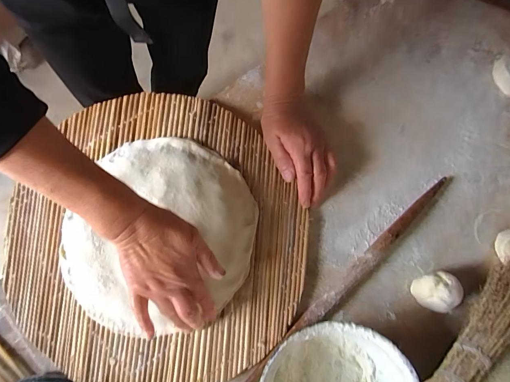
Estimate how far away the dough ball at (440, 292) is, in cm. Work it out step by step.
Opposite edges: (410, 292), (464, 292)
Physical size: about 6.8 cm
Size in pixels = 464 - 410 = 54 px
Focal length: about 320 px
Depth = focal length * physical size / size in pixels = 320 * 6.8 / 54 = 40.3 cm
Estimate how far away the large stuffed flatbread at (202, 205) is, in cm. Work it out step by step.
Opposite edges: (158, 138), (158, 335)
Physical size: about 25.3 cm
Size in pixels = 335 - 138 = 197 px
Depth = focal length * physical size / size in pixels = 320 * 25.3 / 197 = 41.1 cm
